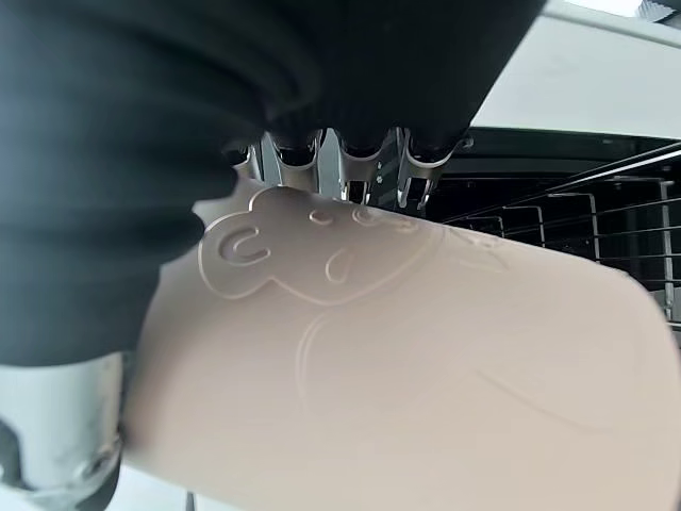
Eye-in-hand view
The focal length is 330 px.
distance the surface at [558, 424] to the surface at [134, 323] ... 9cm
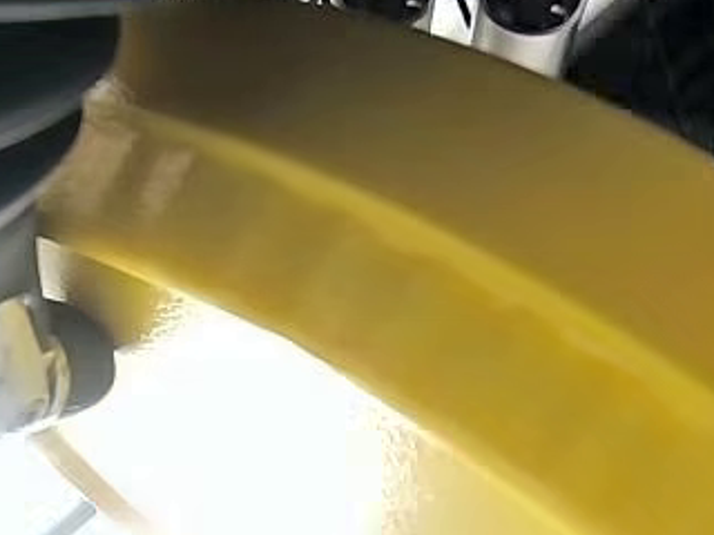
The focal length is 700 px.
distance the surface at [661, 308] to the surface at [264, 306] ... 4cm
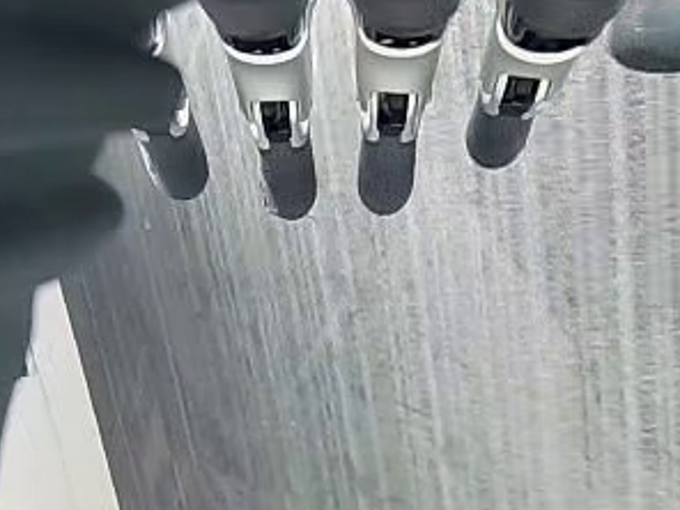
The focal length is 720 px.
distance the surface at [433, 472] to the surface at [371, 407] ... 12cm
